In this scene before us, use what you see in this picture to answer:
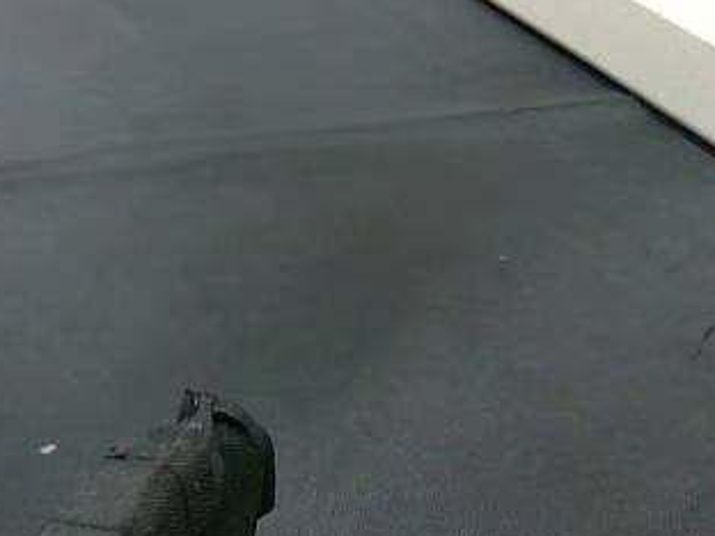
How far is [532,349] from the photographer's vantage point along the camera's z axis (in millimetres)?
248

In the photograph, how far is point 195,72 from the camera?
346mm

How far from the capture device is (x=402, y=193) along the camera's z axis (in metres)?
0.305

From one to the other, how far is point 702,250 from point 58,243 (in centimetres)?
20.5

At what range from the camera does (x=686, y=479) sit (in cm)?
21.6

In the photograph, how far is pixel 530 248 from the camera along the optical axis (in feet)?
0.958

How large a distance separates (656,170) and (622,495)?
18.7cm

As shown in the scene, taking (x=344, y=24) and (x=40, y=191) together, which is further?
(x=344, y=24)

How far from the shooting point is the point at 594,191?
0.334 meters

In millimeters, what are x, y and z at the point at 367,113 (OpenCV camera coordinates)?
(5, -56, 348)

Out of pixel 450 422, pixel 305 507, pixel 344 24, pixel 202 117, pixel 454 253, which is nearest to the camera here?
pixel 305 507

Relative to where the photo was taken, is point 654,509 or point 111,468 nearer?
point 111,468

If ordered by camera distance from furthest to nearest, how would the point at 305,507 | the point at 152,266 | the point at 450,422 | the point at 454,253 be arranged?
the point at 454,253
the point at 152,266
the point at 450,422
the point at 305,507

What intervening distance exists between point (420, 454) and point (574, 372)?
0.057 meters

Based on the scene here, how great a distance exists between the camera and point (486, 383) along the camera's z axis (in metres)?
0.234

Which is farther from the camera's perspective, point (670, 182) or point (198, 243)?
point (670, 182)

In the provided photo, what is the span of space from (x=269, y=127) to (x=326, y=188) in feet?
0.127

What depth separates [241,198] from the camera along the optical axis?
0.285m

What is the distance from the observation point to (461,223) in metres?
0.297

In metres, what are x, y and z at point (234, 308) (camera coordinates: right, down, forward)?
(-0.030, 0.011, 0.242)

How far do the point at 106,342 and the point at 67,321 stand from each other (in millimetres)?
11

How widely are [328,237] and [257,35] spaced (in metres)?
0.140

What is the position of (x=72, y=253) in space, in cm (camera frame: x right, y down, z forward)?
(-7.0, -0.3, 24.8)
